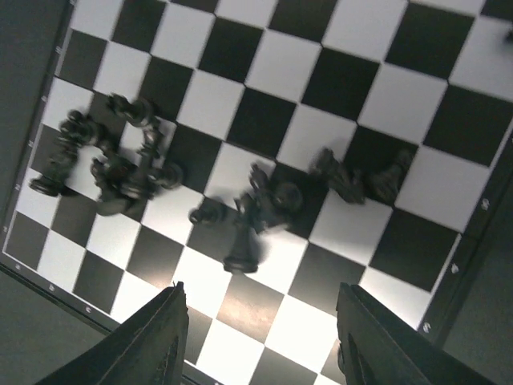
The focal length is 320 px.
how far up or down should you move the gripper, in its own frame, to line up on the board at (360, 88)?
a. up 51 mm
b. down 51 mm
a. up 51 mm

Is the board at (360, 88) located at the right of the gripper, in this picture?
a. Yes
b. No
a. Yes

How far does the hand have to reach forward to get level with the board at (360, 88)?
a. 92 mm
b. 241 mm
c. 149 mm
a. 92 mm

